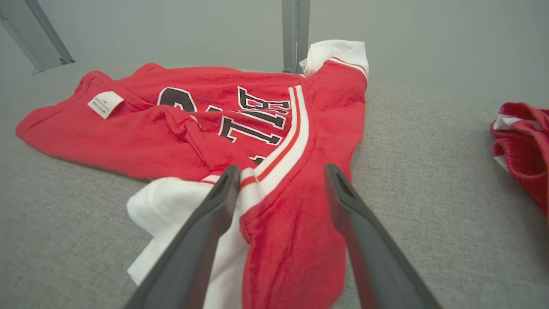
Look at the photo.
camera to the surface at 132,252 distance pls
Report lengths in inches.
The depth is 5.4 in.
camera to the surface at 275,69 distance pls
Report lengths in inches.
The depth is 26.4 in.
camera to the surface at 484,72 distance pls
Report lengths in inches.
The depth is 20.0 in.
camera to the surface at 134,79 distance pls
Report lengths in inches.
The depth is 11.2 in.
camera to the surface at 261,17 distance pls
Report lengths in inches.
The depth is 22.9 in.
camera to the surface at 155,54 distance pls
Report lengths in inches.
The depth is 30.2 in.
